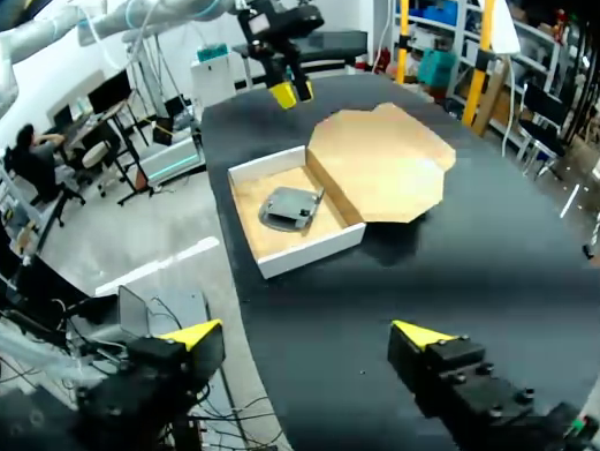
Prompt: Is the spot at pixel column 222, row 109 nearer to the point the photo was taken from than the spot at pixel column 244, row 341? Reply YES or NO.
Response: YES

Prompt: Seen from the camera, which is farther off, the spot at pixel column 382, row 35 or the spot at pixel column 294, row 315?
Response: the spot at pixel column 382, row 35

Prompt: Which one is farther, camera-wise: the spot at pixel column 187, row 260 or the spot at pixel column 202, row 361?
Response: the spot at pixel column 187, row 260

